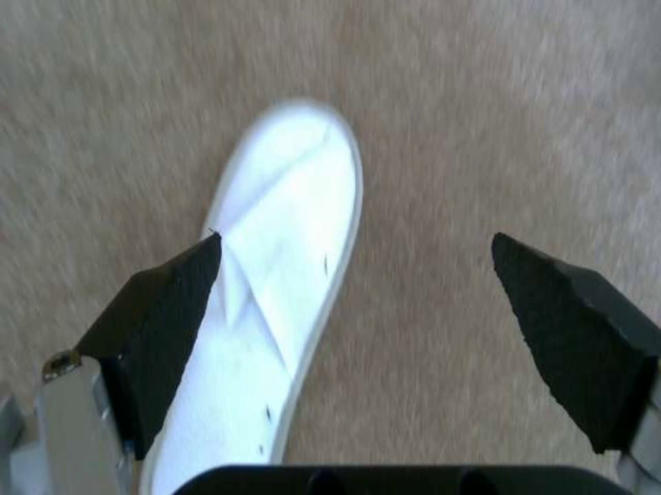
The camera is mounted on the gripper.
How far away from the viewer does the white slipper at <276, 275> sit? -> 247 mm.
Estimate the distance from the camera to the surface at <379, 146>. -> 308 mm.
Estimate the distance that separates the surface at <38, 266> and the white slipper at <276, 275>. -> 176 mm.
